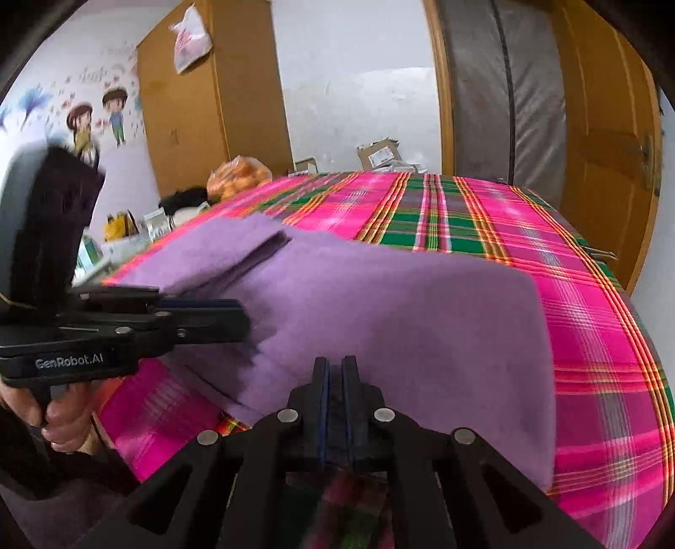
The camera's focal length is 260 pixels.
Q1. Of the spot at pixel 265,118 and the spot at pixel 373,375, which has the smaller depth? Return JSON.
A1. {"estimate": "spot at pixel 373,375"}

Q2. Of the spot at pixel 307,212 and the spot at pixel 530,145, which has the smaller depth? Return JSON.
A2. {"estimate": "spot at pixel 307,212"}

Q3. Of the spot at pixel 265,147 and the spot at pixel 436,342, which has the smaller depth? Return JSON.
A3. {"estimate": "spot at pixel 436,342"}

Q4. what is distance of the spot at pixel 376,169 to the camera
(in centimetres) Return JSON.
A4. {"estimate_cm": 121.2}

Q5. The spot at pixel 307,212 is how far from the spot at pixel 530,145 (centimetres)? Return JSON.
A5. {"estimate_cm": 162.3}

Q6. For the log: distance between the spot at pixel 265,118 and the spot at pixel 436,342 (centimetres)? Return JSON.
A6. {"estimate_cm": 159.0}

